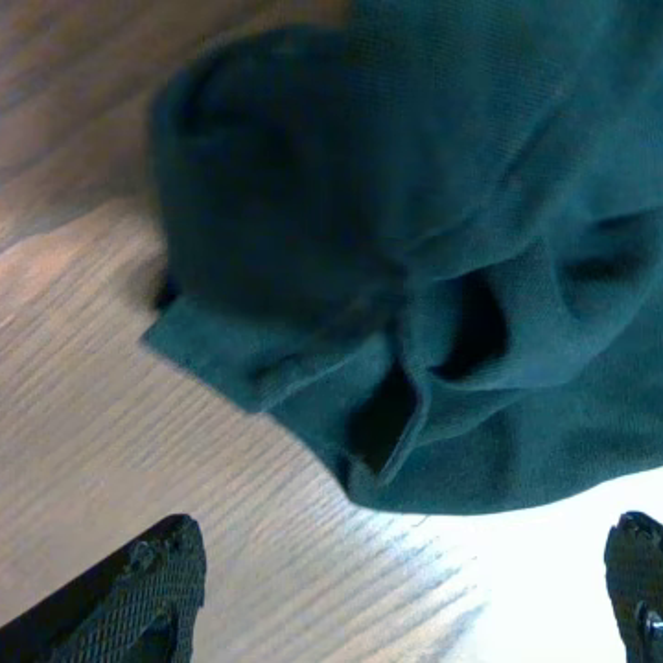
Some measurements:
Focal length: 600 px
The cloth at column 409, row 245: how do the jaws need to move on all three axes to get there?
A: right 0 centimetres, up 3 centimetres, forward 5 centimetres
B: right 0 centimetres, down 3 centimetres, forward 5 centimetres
A
